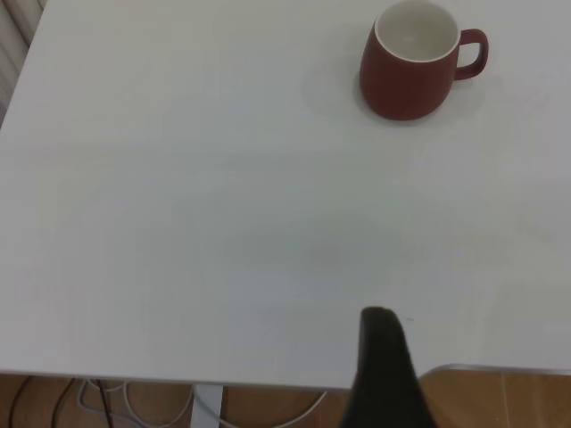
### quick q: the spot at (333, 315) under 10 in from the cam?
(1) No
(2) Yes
(1)

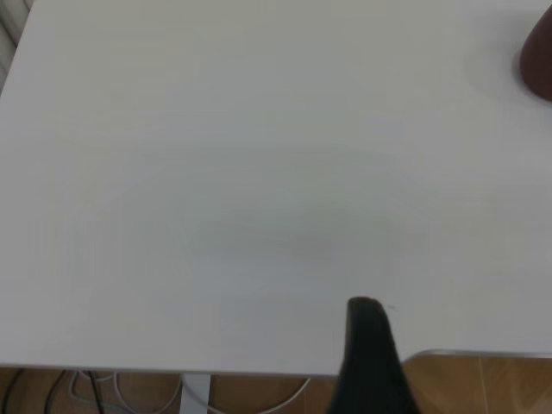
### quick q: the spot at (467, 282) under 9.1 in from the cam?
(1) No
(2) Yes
(1)

